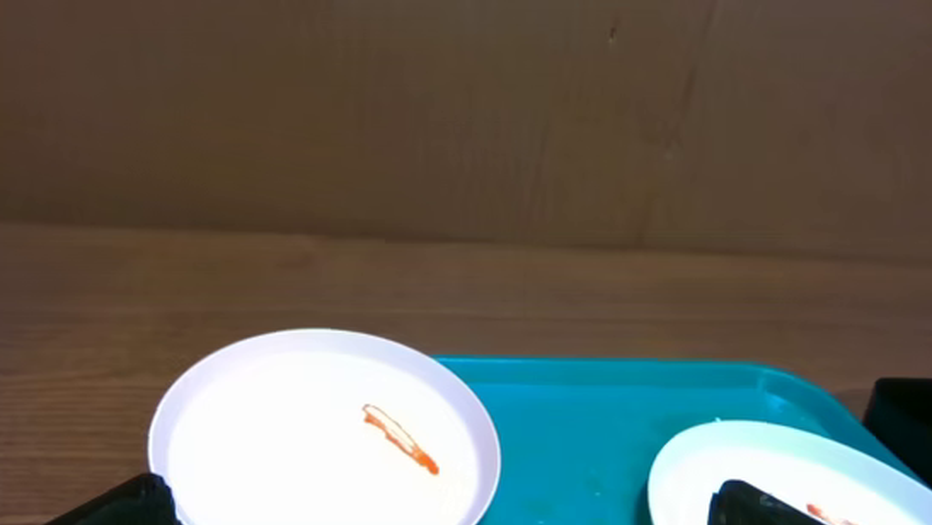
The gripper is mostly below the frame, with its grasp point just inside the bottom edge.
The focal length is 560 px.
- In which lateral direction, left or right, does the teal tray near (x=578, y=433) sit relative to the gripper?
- right
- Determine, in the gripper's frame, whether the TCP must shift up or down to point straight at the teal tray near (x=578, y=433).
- down
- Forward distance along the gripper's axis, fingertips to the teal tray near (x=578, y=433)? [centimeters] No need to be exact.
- 22 centimeters
